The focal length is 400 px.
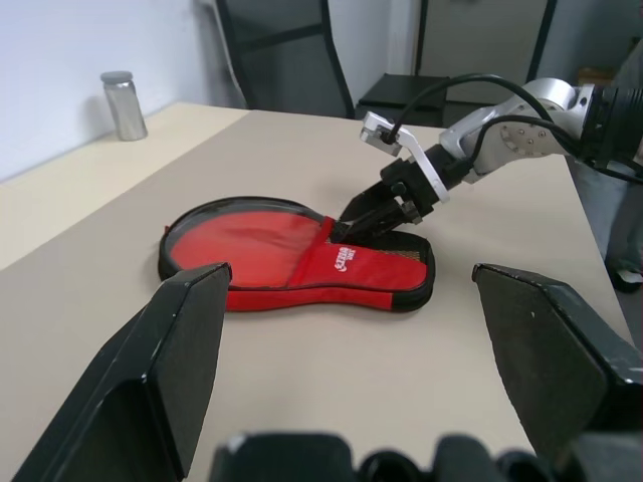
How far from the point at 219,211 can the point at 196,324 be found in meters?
0.41

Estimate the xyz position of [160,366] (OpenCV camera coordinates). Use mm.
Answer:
(-25, 19, 61)

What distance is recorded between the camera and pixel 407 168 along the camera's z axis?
37.6cm

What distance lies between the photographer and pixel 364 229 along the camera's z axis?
0.41 metres

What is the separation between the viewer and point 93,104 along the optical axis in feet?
2.50

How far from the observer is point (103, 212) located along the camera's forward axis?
509 mm

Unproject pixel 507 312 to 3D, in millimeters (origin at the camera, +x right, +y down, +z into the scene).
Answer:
(41, 15, 87)

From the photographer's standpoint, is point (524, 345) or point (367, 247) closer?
point (524, 345)

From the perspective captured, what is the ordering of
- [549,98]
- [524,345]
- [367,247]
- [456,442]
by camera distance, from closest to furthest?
[456,442] < [524,345] < [549,98] < [367,247]

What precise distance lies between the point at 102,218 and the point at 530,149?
0.49 metres

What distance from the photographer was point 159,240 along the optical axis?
442 mm

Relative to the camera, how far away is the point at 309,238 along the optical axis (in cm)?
42.7

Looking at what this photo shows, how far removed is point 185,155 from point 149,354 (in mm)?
649

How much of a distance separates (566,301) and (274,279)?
315mm

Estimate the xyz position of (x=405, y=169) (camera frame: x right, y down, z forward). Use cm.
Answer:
(7.8, -7.1, 37.7)

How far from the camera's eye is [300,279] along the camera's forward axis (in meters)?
0.37

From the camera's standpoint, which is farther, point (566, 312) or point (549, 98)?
point (549, 98)

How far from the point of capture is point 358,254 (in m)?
0.39

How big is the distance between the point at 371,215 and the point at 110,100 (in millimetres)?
618

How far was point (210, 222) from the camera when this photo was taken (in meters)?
0.46

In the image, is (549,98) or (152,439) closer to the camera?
(152,439)

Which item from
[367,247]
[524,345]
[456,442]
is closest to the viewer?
[456,442]

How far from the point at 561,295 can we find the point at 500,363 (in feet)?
0.09
